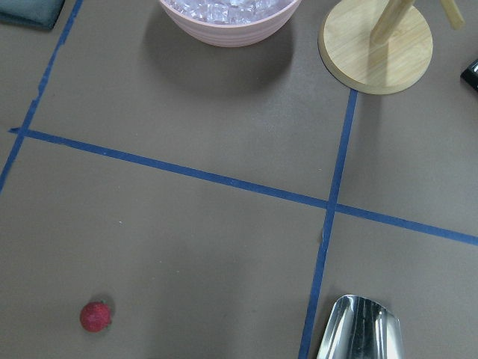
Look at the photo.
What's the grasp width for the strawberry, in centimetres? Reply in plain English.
Close to 3.0 centimetres.

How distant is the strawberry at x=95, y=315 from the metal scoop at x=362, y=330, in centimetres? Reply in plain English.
About 28.6 centimetres apart.

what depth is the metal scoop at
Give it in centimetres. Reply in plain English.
That's 37.1 centimetres.

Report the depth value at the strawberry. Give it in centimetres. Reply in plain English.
Its depth is about 36.6 centimetres.

